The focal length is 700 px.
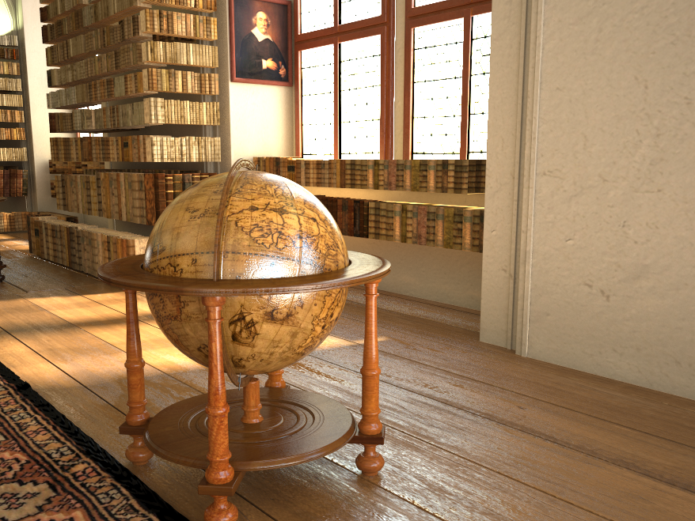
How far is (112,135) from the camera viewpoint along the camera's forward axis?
1086cm

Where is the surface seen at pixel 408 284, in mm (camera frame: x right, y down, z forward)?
(649, 256, 7523)

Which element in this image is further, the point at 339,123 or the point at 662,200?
the point at 339,123

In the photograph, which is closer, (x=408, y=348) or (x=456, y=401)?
(x=456, y=401)

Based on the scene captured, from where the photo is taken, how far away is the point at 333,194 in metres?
8.38

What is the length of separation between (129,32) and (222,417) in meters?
6.45

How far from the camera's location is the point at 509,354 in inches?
206

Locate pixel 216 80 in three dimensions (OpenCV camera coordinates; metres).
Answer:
(-1.50, -2.06, 8.13)

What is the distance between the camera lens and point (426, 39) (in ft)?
23.0

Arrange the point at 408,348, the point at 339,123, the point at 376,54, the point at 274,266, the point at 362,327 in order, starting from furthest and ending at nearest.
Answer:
the point at 339,123
the point at 376,54
the point at 362,327
the point at 408,348
the point at 274,266

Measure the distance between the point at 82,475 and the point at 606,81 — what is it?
3.80m

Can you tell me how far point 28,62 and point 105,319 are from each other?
9.85 metres

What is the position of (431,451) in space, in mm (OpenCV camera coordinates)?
(419, 956, 3480)

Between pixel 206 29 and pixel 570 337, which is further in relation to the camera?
pixel 206 29

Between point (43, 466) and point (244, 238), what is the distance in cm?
154

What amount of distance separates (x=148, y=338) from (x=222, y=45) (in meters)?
4.05

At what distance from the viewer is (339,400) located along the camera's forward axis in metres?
4.22

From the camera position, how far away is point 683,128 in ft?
13.7

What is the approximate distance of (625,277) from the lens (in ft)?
14.8

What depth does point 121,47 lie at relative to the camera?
320 inches

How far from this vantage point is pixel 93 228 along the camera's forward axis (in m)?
9.19

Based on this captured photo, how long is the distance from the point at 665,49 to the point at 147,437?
3616 millimetres

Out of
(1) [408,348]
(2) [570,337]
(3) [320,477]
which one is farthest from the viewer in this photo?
(1) [408,348]
